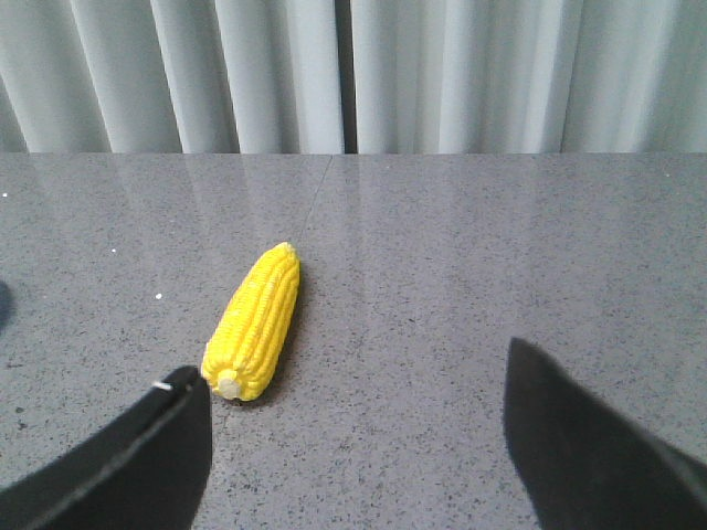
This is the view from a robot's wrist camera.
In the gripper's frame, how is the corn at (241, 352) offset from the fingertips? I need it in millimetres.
77 left, 119 down and 217 forward
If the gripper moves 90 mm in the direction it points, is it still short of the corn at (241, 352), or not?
yes
